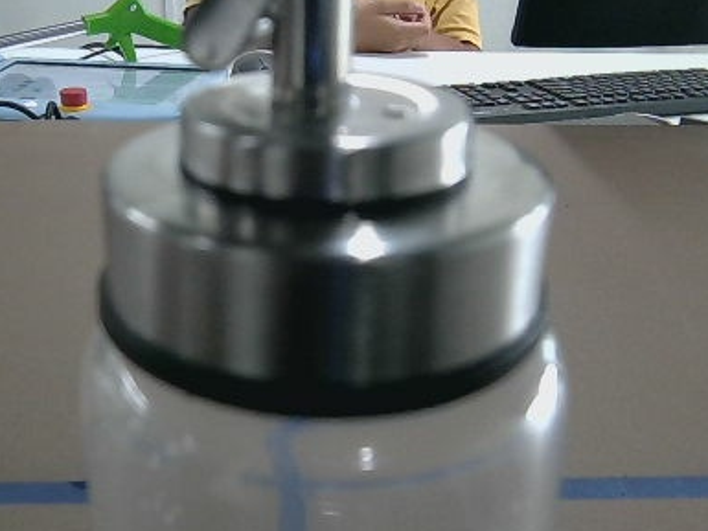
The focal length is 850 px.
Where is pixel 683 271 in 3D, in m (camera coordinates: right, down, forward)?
(0.169, 0.002, 0.452)

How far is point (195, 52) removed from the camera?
0.14 m

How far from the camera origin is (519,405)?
209 millimetres

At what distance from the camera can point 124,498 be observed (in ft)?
0.54

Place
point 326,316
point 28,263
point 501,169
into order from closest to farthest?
1. point 326,316
2. point 501,169
3. point 28,263

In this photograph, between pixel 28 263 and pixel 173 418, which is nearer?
pixel 173 418

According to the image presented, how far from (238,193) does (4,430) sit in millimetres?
210

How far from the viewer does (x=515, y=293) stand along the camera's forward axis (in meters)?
0.18

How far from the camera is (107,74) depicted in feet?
3.37

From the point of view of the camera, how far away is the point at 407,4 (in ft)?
4.26

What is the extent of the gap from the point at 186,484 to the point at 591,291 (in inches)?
12.25

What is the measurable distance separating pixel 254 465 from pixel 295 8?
0.08m

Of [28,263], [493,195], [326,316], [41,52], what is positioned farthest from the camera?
[41,52]

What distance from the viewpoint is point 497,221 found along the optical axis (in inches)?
6.72

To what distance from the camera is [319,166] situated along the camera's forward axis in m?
0.14

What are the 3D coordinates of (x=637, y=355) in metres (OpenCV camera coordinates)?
(0.121, 0.038, 0.377)

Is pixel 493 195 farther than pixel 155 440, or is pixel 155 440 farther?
pixel 493 195

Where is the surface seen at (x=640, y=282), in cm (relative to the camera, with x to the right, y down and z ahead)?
(14.3, 0.8, 43.9)

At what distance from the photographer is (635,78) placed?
1141 mm

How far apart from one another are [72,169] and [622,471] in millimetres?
380

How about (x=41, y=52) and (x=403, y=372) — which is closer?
(x=403, y=372)

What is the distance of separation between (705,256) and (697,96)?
0.67 meters

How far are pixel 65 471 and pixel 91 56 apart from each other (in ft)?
3.01
